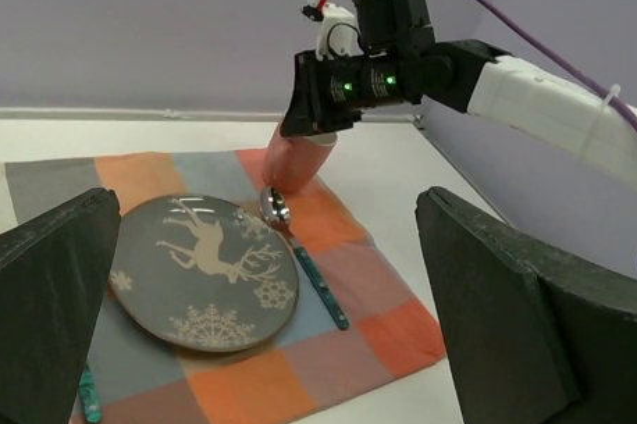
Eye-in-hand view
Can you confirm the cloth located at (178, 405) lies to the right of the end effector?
No
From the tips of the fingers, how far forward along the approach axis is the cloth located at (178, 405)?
1.4 in
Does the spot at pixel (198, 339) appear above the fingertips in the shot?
No
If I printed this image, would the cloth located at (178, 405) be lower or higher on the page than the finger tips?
Lower
